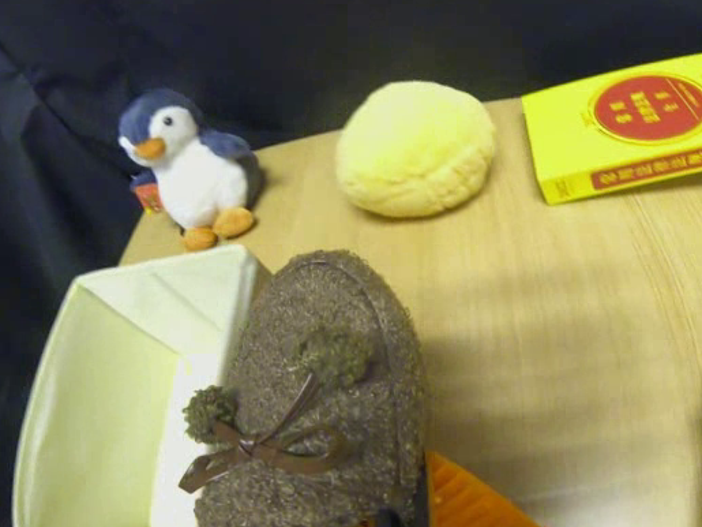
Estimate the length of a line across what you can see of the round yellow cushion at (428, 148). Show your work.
Actual size ≈ 15.2 cm
Edge pixels: (337, 148), (494, 148)
Size in pixels = 494 - 337 = 157 px
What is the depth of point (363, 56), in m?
0.57
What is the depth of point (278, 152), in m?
0.62
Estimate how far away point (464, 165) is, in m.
0.40
